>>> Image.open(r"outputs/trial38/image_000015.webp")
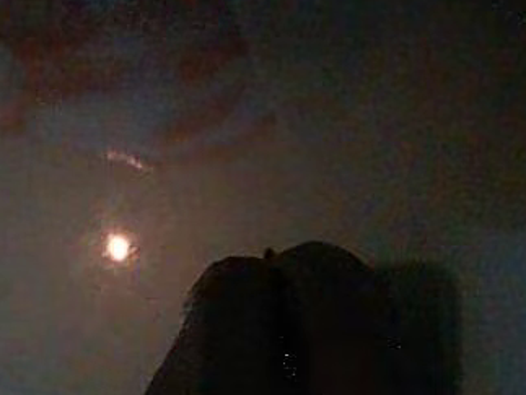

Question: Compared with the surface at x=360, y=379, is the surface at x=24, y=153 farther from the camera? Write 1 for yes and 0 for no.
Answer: 1

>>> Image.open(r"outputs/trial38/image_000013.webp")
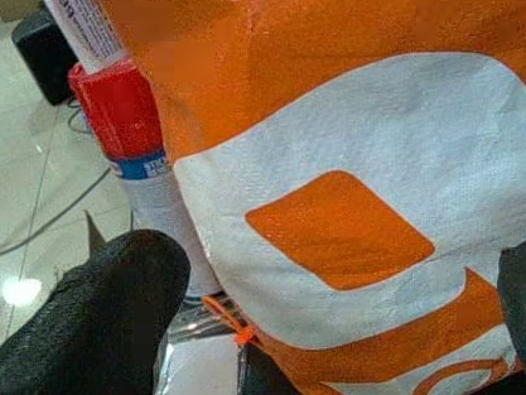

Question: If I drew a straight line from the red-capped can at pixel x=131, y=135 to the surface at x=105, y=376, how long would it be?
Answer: The 3D distance between the red-capped can at pixel x=131, y=135 and the surface at x=105, y=376 comes to 238 millimetres.

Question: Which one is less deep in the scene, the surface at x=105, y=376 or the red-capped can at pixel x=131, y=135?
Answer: Comparing the surface at x=105, y=376 and the red-capped can at pixel x=131, y=135, the smaller distance from the camera belongs to the surface at x=105, y=376.

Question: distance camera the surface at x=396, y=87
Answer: Along the camera's viewing axis, the surface at x=396, y=87 is 175 millimetres out.

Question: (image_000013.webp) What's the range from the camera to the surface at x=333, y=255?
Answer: The distance between the lens and the surface at x=333, y=255 is 213 millimetres.

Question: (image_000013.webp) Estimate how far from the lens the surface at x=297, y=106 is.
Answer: Measured from the camera, the surface at x=297, y=106 is 181 millimetres away.

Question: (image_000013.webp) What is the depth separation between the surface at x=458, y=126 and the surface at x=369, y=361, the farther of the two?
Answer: The additional distance from the camera to the surface at x=369, y=361, beyond the surface at x=458, y=126, is 69 millimetres.

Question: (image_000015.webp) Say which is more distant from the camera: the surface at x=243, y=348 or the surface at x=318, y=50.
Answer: Of the two, the surface at x=243, y=348 and the surface at x=318, y=50, the farther is the surface at x=318, y=50.

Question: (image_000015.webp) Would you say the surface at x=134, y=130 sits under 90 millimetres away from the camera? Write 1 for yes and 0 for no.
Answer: 0

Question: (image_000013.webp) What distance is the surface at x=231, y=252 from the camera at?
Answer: The surface at x=231, y=252 has a depth from the camera of 233 millimetres.

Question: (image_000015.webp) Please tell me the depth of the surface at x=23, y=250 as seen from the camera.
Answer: The surface at x=23, y=250 lies at roughly 121 millimetres from the camera.

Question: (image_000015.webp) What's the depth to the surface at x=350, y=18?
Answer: In camera coordinates, the surface at x=350, y=18 has a depth of 119 millimetres.

